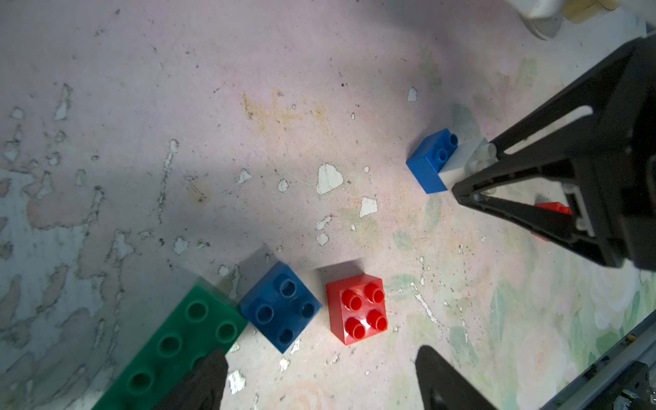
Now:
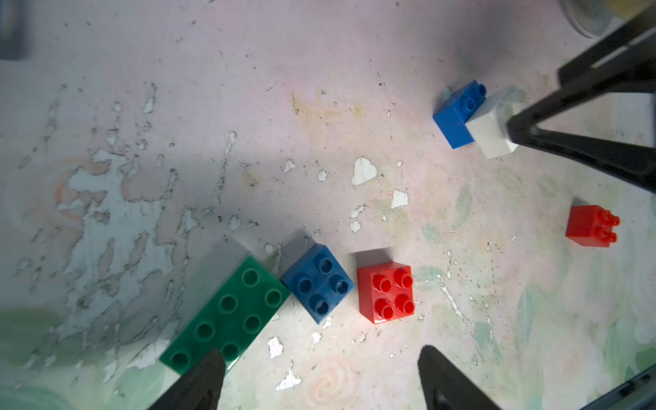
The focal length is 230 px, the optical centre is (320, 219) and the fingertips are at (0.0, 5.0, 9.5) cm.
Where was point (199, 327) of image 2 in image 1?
[133, 378]
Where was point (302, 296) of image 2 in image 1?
[262, 325]
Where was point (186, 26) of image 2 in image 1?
[108, 16]
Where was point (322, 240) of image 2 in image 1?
[286, 257]
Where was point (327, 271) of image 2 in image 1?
[289, 294]
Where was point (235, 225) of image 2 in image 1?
[182, 247]
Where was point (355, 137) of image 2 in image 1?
[318, 143]
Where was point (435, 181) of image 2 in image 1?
[404, 185]
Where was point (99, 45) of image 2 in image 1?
out of view
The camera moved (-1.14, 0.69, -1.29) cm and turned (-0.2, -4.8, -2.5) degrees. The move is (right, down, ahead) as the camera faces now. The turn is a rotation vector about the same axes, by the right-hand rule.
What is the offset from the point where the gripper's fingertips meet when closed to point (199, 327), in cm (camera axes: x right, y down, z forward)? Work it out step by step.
Match in image 1: (133, 378)
Lens distortion: small
With the camera's turn undone = (133, 378) rotated by (0.2, 4.8, 2.5) degrees = (157, 360)
Disparity in x = 157 - 199 = -42 px
Pixels from centre = 157 - 320 = -163 px
Depth = (focal length * move right - pixels from centre * move ahead) / disparity = (230 * (-1.14) - (-163) * (-1.29)) / (-42) = (-262.2 - 210.27) / (-42) = -472.47 / (-42) = 11.2 cm
Right of the camera ~ -5.9 cm
Down from the camera ~ 4.9 cm
Offset = (right, down, depth) - fingertips = (-5.9, 4.9, 11.2) - (0.0, 5.0, 9.5) = (-5.9, -0.1, 1.7) cm
Between the fingers? no
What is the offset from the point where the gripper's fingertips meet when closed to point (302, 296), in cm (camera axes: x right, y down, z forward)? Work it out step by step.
Match in image 1: (262, 325)
Lens distortion: small
With the camera's turn undone = (262, 325) rotated by (0.2, 4.8, 2.5) degrees = (278, 320)
Disparity in x = 278 - 302 = -24 px
Pixels from centre = 278 - 320 = -42 px
Depth = (focal length * move right - pixels from centre * move ahead) / disparity = (230 * (-1.14) - (-42) * (-1.29)) / (-24) = (-262.2 - 54.18) / (-24) = -316.38 / (-24) = 13.2 cm
Right of the camera ~ -1.0 cm
Down from the camera ~ 4.1 cm
Offset = (right, down, depth) - fingertips = (-1.0, 4.1, 13.2) - (0.0, 5.0, 9.5) = (-1.0, -0.9, 3.7) cm
Between the fingers? no
